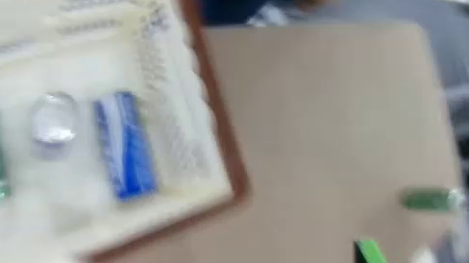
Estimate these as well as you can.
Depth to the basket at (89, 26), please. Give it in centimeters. 37.8 cm
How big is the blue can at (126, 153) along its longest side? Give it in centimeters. 12.7 cm
